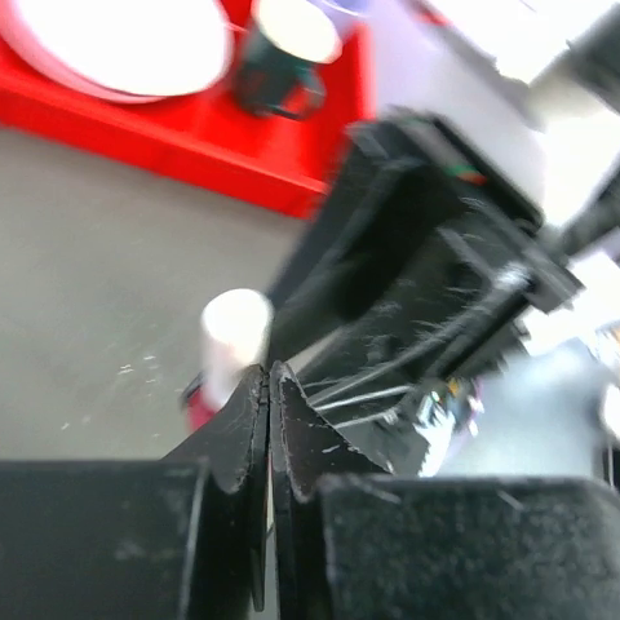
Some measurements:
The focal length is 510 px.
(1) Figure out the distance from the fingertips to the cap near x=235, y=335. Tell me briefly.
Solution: The cap near x=235, y=335 lies roughly 2.4 centimetres from the fingertips.
